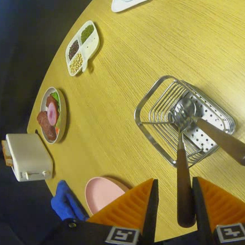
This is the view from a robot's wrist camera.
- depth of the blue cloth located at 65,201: 50.6 cm.
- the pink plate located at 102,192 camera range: 41.7 cm.
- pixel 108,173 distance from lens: 41.2 cm.
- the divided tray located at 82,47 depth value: 51.0 cm.
